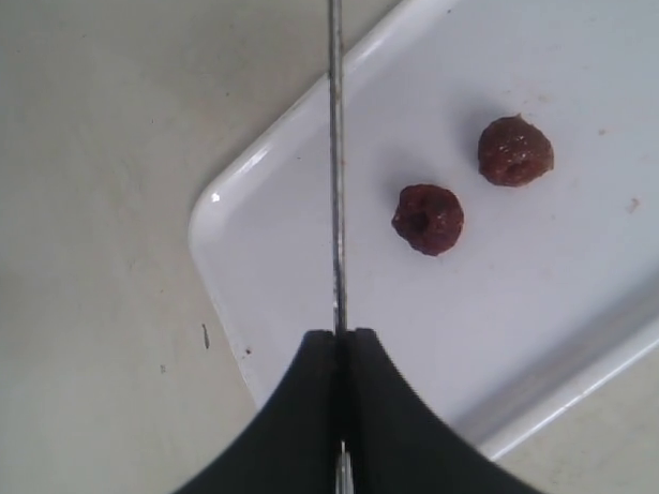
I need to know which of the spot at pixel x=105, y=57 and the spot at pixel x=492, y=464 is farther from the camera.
the spot at pixel x=105, y=57
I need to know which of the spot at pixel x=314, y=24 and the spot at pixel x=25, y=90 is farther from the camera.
the spot at pixel x=25, y=90
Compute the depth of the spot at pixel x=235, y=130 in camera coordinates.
319 millimeters
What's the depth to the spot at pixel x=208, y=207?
299 millimeters
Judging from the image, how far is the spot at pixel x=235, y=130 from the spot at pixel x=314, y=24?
79 millimeters
